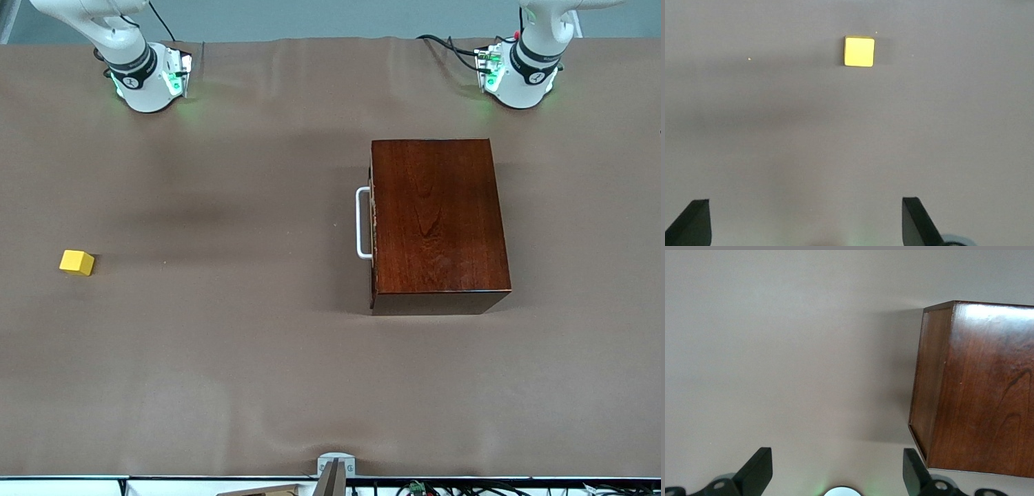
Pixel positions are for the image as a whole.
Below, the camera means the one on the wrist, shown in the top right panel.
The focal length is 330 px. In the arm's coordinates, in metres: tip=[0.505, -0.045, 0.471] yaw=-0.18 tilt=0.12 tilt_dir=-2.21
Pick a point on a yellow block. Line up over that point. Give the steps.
Yellow block: at (859, 51)
Where the gripper would land: (833, 61)
Gap right in the picture ≈ 0.048 m
Gap up in the picture ≈ 0.025 m
Picture right, in the arm's axes = (cos(yaw), sin(yaw)) = (cos(-0.18), sin(-0.18)) = (0.984, -0.179)
Picture up, in the arm's axes = (-sin(yaw), cos(yaw)) = (0.179, 0.984)
Move = gap right * picture right + gap up * picture up = 0.048 * (0.984, -0.179) + 0.025 * (0.179, 0.984) = (0.052, 0.016) m
Goal = tip + move = (0.505, -0.045) + (0.052, 0.016) = (0.557, -0.029) m
Length of the move = sqrt(0.052^2 + 0.016^2) = 0.054 m
Lined up before moving (within 0.02 m)? 0.054 >= 0.02, so no
